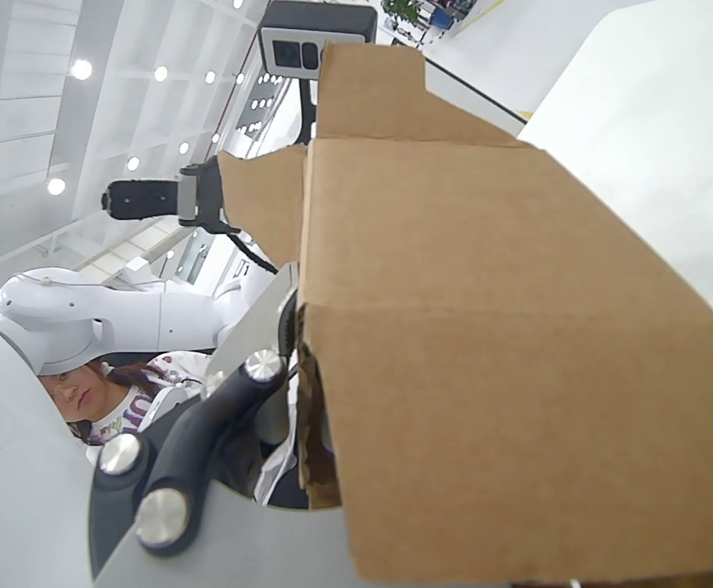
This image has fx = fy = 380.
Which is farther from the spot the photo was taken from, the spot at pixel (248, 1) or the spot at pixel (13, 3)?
spot at pixel (248, 1)
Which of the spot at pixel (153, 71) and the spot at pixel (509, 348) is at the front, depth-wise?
spot at pixel (509, 348)
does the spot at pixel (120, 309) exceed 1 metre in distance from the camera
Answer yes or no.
no
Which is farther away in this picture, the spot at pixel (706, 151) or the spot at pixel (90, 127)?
spot at pixel (90, 127)
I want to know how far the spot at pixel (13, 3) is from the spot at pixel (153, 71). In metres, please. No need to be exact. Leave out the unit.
1.7
